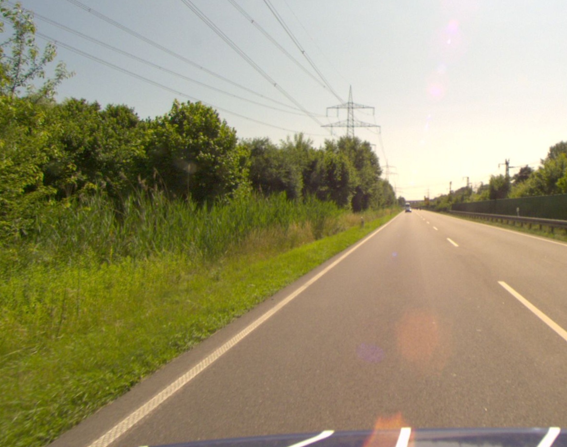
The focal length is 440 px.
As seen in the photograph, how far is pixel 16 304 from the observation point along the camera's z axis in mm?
8845

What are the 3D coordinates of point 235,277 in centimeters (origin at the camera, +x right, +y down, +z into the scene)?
(-104, 135, 1183)

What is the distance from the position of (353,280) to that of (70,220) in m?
6.92

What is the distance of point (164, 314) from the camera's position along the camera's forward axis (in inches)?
325

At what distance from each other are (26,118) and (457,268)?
1080 cm

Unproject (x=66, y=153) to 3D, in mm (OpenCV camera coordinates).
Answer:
(-9395, -3269, 23689)

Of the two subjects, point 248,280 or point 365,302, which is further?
point 248,280

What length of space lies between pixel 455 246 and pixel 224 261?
28.7 feet

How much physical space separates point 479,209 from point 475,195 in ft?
90.6

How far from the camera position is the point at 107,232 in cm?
1223

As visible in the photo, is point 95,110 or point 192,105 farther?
point 95,110

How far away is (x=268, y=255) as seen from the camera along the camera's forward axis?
1466cm

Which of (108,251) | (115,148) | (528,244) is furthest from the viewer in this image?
(115,148)

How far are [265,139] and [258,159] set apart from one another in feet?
5.11

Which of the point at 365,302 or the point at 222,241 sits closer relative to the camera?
the point at 365,302

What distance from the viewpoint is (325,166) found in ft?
129

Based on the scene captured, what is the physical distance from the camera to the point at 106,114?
103 feet

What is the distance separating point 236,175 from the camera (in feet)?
61.6

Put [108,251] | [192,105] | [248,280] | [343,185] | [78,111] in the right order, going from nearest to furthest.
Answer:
[248,280]
[108,251]
[192,105]
[78,111]
[343,185]

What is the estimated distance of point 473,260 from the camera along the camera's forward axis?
11981 mm

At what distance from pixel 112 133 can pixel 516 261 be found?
70.5 feet

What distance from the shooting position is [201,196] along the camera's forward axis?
18.4 m

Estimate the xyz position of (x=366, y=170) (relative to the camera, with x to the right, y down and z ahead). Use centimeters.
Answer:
(1086, -674, 5579)
